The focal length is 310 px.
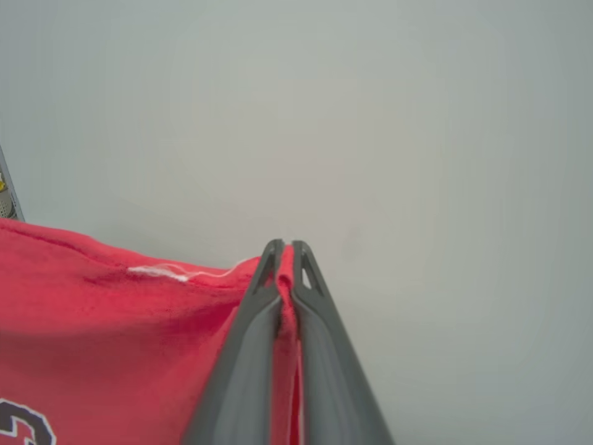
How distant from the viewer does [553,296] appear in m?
0.343

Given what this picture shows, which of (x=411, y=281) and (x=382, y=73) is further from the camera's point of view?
(x=411, y=281)

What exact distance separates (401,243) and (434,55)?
20.2 cm

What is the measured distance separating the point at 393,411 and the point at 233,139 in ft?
1.575

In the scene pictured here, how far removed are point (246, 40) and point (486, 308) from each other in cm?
42.3

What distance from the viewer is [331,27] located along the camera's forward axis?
0.313 meters

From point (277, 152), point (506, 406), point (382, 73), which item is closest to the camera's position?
point (382, 73)

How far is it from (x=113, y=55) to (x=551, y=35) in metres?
0.500

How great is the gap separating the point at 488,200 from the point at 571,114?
0.103 metres

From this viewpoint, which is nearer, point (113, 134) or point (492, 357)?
point (492, 357)

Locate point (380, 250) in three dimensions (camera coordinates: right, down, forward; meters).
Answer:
(0.103, 0.034, 0.382)

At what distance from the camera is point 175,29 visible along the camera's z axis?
1.177 ft

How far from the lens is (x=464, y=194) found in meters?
0.330

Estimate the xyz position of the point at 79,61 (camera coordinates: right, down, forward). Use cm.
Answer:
(-32.2, -23.9, 41.8)

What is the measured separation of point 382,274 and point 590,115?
0.255 metres

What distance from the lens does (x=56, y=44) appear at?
0.420m

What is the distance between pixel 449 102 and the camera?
1.012 feet

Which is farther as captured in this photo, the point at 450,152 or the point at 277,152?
the point at 277,152

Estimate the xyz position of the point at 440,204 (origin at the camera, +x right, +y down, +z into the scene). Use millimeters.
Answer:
(157, -19, 341)

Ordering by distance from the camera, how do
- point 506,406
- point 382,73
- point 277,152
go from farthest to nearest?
point 506,406 > point 277,152 > point 382,73

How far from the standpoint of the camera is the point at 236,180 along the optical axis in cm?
40.8

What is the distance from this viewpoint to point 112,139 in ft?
1.475

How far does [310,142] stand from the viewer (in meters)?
0.360
